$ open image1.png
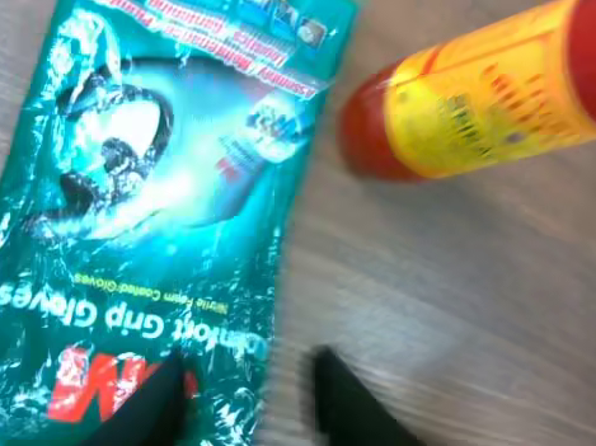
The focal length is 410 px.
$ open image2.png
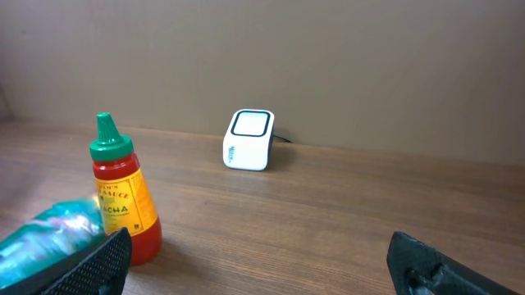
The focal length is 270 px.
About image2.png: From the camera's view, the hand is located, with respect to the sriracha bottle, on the right.
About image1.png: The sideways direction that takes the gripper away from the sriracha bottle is left.
